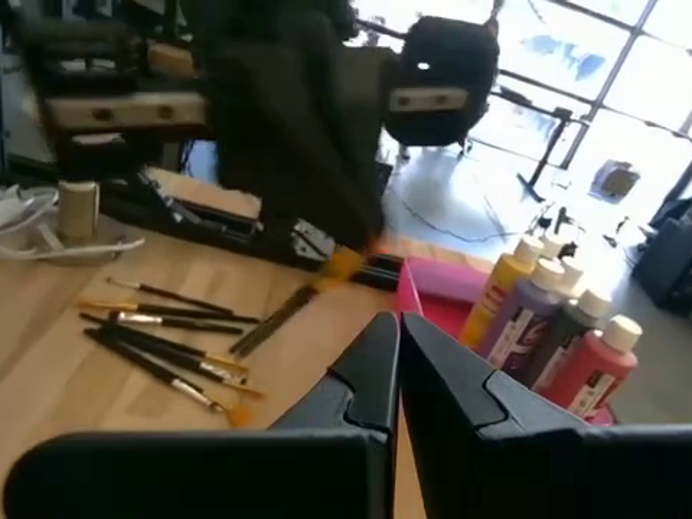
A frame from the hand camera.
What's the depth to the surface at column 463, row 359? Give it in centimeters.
Looks like 7.9 cm.

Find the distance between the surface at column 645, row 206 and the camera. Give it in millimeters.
It's 4076 mm away.

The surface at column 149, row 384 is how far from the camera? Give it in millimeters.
That's 419 mm.

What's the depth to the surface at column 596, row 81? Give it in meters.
I'd say 4.024 m.

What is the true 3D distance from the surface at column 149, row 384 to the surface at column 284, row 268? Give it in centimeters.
They're about 25.4 cm apart.

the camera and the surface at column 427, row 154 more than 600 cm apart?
No

